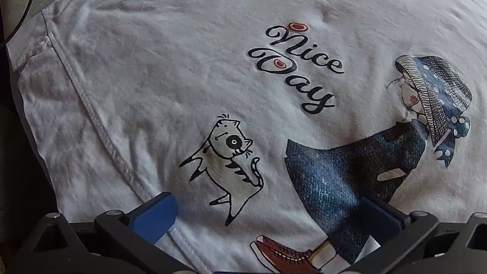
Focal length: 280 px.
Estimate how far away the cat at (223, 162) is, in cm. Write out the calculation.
Real size ≈ 4.2 cm
Endpoints: (205, 139), (252, 198)
Size in the image = √((252 − 205)² + (198 − 139)²) = 75 px
Distance = focal length × real size / size in the image = 280 × 4.2 / 75 = 15.7 cm
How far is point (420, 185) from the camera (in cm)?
14.3
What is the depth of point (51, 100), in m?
0.178
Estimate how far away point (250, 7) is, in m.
0.213
